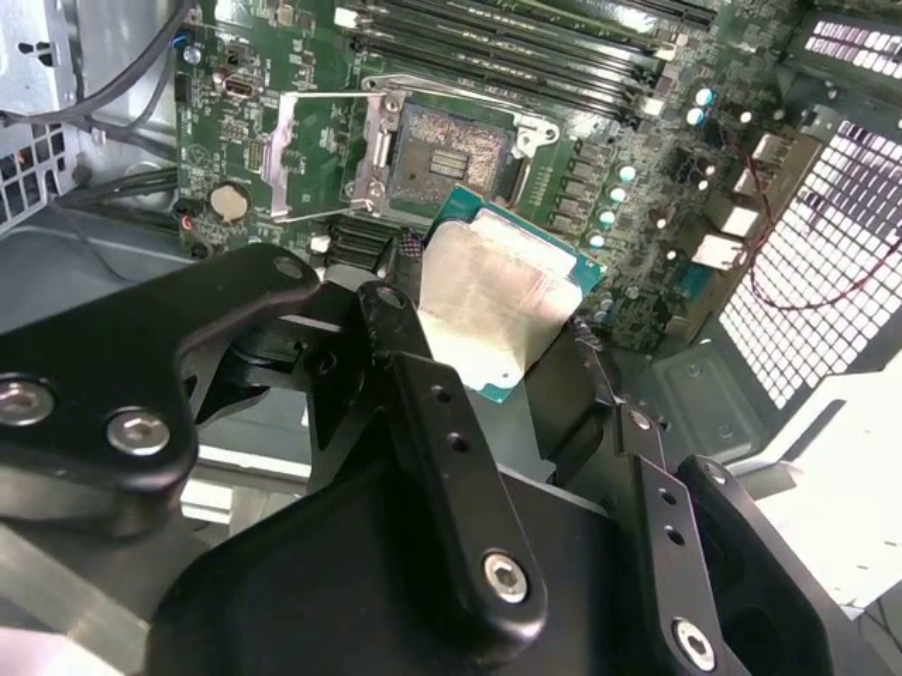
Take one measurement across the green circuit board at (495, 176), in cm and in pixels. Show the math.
Physical span ≈ 29.8 cm
Edges: (179, 176), (732, 176)
Span in the image = 732 − 179 = 553 px
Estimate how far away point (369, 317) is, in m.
0.104
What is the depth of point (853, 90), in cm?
22.6
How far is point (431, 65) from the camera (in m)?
0.269
